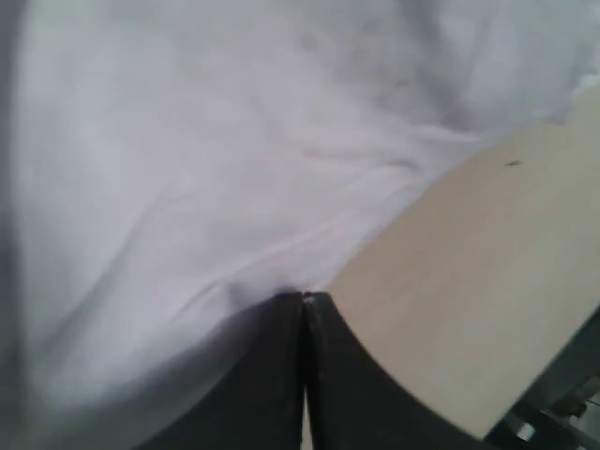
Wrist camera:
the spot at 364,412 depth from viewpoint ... 6.7 cm
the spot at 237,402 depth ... 7.0 cm
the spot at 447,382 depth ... 28.6 cm
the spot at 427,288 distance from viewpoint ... 24.2 cm
